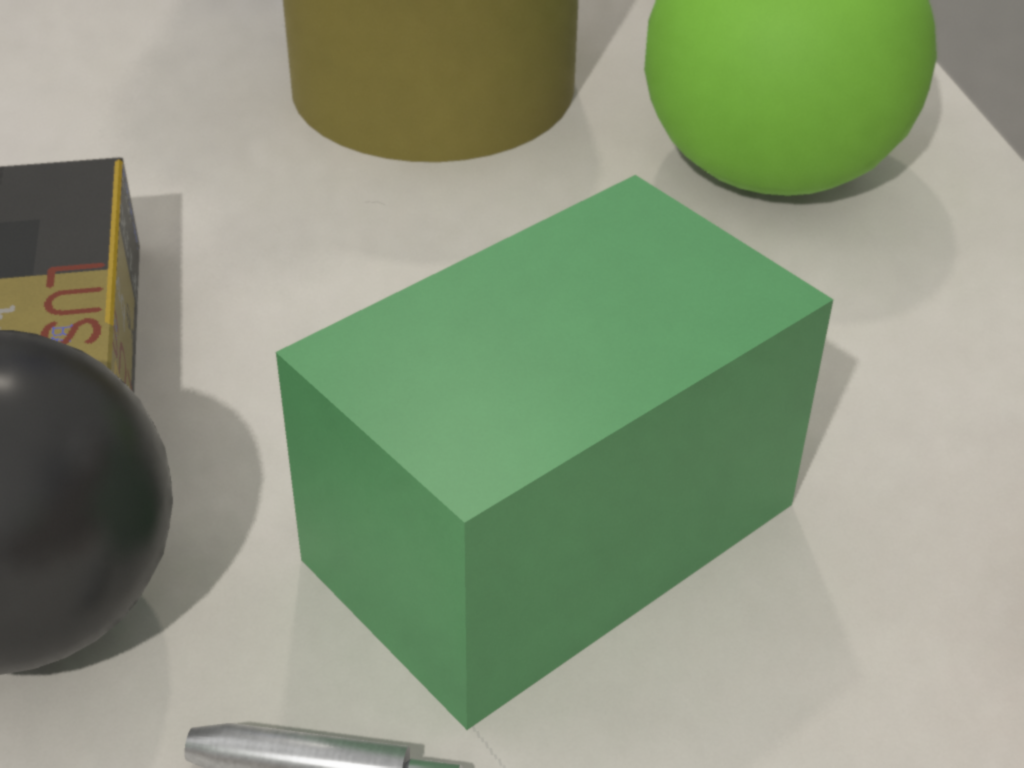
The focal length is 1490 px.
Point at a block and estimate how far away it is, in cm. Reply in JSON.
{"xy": [548, 436], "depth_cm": 26.7}
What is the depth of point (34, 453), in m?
0.26
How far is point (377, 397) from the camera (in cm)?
27.4
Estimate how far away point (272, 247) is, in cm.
40.7
